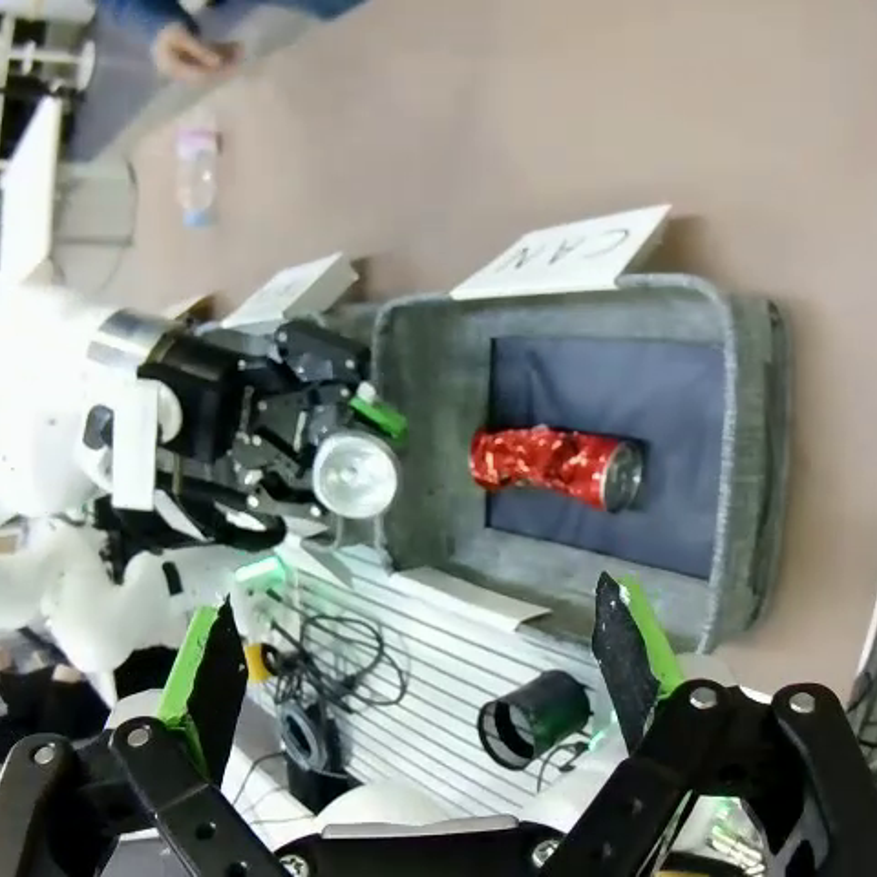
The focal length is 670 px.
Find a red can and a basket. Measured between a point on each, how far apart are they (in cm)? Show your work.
Red can: at (558, 463), depth ≈ 45.9 cm
Basket: at (748, 477), depth ≈ 32.8 cm
Difference in the image plane ≈ 7.8 cm
Depth difference = 45.9 − 32.8 = 13.1 cm
Distance = √(difference in the image plane² + depth difference²) = √(7.8² + 13.1²) = 15.2 cm
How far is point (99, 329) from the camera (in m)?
0.43
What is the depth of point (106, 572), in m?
0.98
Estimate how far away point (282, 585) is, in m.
1.10
